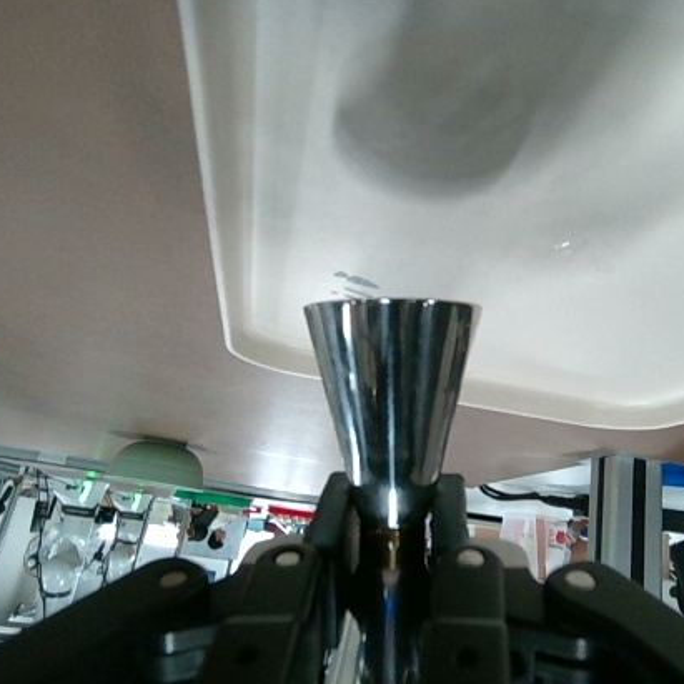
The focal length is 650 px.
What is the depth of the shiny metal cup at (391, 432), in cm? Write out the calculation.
True size ≈ 4.8 cm
Endpoints: (391, 300), (391, 528)
Size in pixels = 528 - 300 = 228 px
Distance from the camera = focal length × true size / size in pixels = 650 × 4.8 / 228 = 13.7 cm
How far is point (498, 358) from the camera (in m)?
0.299
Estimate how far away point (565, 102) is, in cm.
12.7
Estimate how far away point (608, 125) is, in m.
0.132
